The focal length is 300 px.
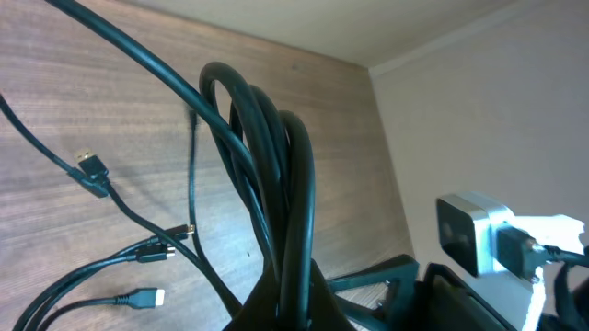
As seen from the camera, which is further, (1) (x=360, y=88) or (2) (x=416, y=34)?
(1) (x=360, y=88)

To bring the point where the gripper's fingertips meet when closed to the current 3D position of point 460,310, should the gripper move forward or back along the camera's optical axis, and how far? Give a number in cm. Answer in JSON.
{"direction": "forward", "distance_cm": 8.6}

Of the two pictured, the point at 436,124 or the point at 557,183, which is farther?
the point at 436,124

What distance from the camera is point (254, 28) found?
537 mm

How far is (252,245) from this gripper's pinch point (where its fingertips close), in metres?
0.383

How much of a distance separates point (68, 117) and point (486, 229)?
0.396 metres

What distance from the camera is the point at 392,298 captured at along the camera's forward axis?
0.734ft

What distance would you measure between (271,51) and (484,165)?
574 mm

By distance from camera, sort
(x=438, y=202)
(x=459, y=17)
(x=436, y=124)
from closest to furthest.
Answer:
(x=438, y=202) → (x=459, y=17) → (x=436, y=124)

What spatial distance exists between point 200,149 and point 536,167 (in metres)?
0.713

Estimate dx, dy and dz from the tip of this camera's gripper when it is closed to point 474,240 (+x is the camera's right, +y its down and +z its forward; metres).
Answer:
(0.104, 0.009, 0.075)

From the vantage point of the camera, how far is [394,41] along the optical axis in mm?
732

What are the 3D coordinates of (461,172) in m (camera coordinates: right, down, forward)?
(0.425, 0.016, 0.759)

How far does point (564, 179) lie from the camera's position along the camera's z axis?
0.630 meters

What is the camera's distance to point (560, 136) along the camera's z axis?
0.628 meters

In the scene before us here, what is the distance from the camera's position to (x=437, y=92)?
0.779 meters

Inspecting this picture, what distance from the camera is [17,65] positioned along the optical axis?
0.299 meters

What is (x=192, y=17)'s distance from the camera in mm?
462

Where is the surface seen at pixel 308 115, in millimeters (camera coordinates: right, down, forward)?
(28, -108, 634)

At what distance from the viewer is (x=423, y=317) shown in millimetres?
220

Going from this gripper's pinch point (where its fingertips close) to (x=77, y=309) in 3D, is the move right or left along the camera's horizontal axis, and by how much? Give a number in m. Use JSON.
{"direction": "left", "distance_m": 0.215}

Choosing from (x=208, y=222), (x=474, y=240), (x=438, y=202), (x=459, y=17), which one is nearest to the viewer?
(x=474, y=240)

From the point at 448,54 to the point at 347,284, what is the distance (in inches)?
29.11

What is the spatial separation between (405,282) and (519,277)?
0.076m

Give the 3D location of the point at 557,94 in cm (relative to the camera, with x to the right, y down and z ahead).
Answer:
(55.6, -15.3, 62.7)

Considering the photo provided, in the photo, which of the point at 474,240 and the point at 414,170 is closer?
the point at 474,240

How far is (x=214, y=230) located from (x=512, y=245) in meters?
0.352
